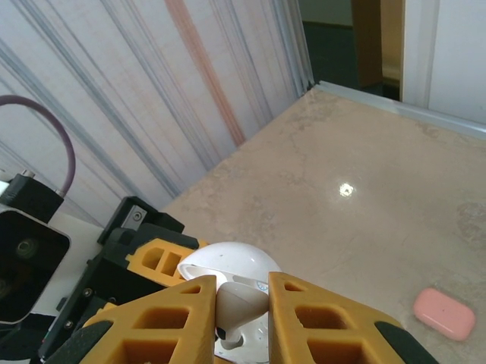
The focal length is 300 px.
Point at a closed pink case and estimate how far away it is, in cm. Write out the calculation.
Pixel: (444, 312)
Endpoints: (435, 328), (453, 299)
Size in the image = √((453 - 435)² + (328 - 299)²) = 34 px
Physical size ≈ 4.3 cm
Depth = focal length · physical size / size in the image = 300 · 4.3 / 34 = 37.9 cm
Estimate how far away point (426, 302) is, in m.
0.374
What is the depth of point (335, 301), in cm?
7.3
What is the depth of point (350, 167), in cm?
58.2
